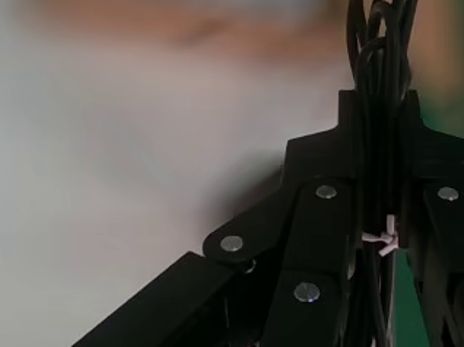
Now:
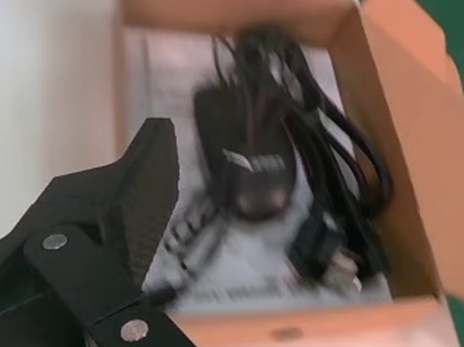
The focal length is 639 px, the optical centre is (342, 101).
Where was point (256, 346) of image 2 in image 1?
[165, 42]
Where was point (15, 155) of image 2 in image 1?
out of view
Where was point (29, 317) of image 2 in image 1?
on the gripper
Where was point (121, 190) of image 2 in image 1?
on the gripper
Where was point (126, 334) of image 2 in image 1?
on the gripper
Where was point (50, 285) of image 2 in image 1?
on the gripper
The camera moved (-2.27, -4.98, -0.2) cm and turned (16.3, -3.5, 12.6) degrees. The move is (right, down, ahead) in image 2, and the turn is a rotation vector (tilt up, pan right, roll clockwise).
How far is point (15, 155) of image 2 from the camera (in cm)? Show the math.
In image 1: out of view, so can't triangulate
Estimated depth ~ 37.5 cm
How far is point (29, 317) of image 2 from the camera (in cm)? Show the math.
In image 1: it moves with the camera, so can't triangulate
Estimated depth ~ 9.5 cm
